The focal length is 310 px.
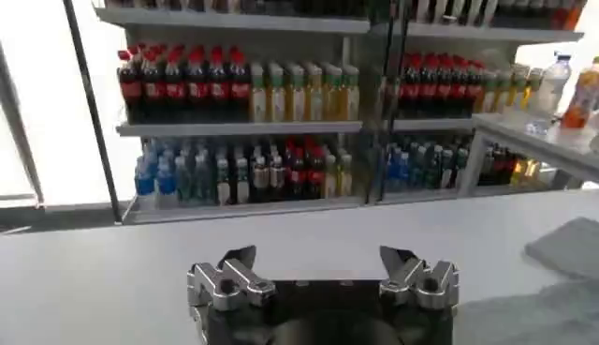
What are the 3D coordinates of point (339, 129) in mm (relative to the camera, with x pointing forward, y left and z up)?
(1202, -151, 181)

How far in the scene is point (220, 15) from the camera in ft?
3.250

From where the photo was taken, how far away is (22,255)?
1.149ft

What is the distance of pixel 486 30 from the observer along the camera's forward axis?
119.8 centimetres

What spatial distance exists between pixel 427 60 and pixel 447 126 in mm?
298

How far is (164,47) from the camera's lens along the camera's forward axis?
1.199 meters

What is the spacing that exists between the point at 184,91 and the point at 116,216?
50.0cm

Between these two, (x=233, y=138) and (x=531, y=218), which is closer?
(x=531, y=218)

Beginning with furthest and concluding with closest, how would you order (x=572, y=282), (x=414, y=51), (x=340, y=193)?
(x=414, y=51) > (x=340, y=193) > (x=572, y=282)

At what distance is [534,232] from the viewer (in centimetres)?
43.6

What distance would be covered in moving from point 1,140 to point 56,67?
0.509 m

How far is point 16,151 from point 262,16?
58.96 inches

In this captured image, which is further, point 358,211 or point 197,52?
point 197,52

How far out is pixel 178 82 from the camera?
3.413ft

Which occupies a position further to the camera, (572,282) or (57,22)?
(57,22)

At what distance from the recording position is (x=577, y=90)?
99.4 cm

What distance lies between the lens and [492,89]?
1.307 metres

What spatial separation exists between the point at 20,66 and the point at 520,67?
237.3 centimetres

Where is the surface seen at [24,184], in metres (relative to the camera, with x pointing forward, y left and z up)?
(1.703, 1.532, -0.042)

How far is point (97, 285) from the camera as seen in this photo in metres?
0.314

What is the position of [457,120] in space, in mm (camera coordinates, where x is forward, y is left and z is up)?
(1281, -653, 233)

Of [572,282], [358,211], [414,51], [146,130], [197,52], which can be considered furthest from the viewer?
[414,51]

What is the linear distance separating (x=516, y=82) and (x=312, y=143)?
92.7 centimetres
